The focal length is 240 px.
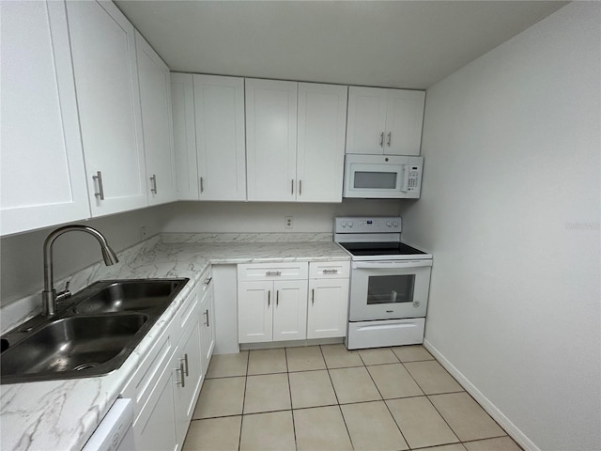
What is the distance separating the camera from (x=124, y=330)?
1.12 meters

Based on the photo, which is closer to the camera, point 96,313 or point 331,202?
point 96,313

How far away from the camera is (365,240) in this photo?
2.58 metres

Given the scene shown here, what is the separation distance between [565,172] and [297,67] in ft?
5.69

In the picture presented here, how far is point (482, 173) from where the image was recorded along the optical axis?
162 cm

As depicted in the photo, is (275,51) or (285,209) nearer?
(275,51)

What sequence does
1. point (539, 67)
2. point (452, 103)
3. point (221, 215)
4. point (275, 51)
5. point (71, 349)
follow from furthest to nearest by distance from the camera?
point (221, 215), point (452, 103), point (275, 51), point (539, 67), point (71, 349)

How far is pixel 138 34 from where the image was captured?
1421 millimetres

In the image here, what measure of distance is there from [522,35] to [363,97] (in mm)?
1045

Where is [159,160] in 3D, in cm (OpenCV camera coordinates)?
(-100, -46, 171)

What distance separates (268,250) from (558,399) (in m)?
1.99

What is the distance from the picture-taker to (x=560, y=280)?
1200 mm

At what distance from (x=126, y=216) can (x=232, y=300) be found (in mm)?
1034

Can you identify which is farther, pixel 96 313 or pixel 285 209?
pixel 285 209

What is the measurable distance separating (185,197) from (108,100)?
100 centimetres

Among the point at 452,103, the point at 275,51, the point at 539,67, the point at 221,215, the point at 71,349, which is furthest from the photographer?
the point at 221,215

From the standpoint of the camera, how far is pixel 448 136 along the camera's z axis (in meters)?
1.94

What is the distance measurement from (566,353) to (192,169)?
2606 mm

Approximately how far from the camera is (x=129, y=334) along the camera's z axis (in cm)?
113

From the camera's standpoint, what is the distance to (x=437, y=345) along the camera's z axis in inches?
83.0

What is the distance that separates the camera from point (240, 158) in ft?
6.83

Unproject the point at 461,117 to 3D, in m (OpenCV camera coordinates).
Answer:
(1.20, -0.80, 1.81)

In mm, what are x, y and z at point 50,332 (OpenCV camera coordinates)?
(-1037, 442, 1004)
